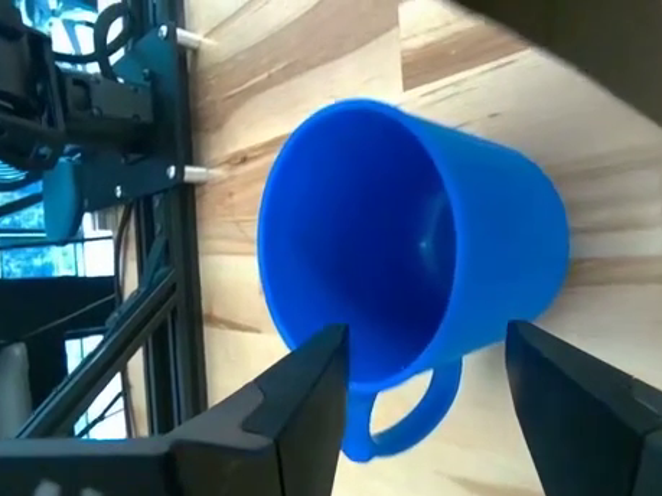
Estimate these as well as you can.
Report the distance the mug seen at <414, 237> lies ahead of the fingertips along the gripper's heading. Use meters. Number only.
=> 0.107
